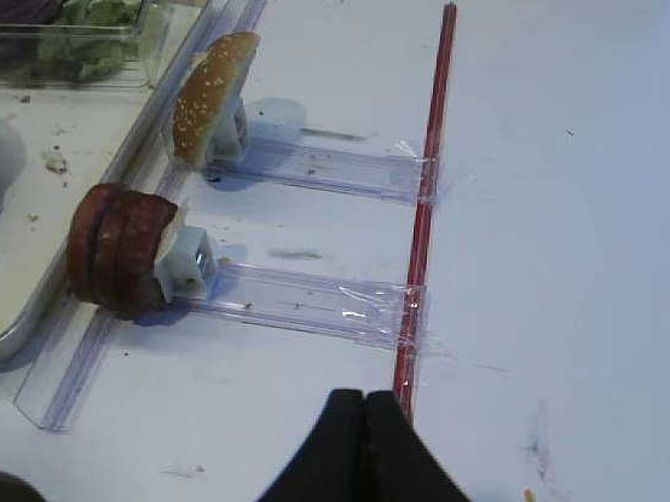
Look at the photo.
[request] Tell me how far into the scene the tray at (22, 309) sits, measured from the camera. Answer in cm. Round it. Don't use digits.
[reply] thirty centimetres
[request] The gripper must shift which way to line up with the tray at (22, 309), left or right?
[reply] left
